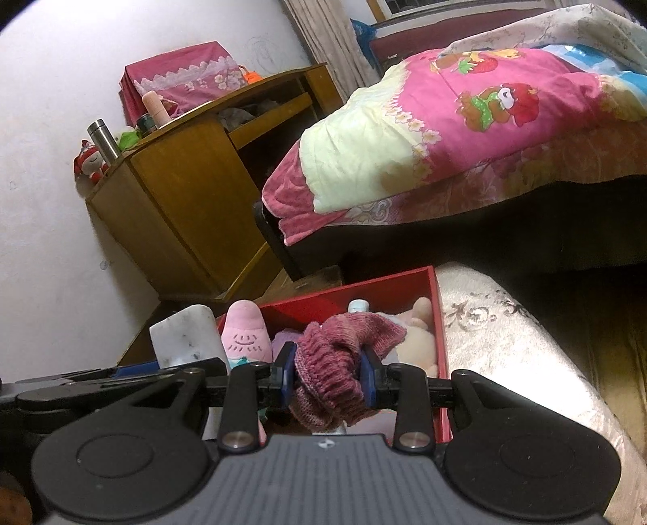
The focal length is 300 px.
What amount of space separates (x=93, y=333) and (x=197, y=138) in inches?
30.72

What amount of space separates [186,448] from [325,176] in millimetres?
403

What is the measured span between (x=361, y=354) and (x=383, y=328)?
2.6 centimetres

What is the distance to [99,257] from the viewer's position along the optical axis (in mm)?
888

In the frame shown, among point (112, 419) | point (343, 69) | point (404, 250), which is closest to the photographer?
point (112, 419)

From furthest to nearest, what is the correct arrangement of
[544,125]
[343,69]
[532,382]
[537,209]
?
[343,69] > [537,209] > [544,125] > [532,382]

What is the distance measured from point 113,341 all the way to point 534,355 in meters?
1.230

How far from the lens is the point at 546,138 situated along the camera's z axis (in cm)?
25.8

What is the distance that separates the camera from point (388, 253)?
0.468 meters

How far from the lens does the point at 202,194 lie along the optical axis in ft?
2.628

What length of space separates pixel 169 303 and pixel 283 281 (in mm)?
487

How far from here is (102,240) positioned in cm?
89.4

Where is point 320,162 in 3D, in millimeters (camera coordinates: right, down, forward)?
(-8, -171, 412)

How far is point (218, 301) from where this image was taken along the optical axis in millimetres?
873

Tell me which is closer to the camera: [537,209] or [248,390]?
[248,390]

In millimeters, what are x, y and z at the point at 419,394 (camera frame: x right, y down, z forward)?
(25, 31, 76)

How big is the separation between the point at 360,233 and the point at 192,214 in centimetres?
54.5

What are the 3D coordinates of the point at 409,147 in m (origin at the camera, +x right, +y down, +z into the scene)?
(0.101, -0.163, 0.333)

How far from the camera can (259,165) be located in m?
1.173

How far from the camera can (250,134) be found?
3.096 feet

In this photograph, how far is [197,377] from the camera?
8.2cm

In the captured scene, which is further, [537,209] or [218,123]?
[218,123]

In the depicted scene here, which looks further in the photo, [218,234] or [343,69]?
[343,69]
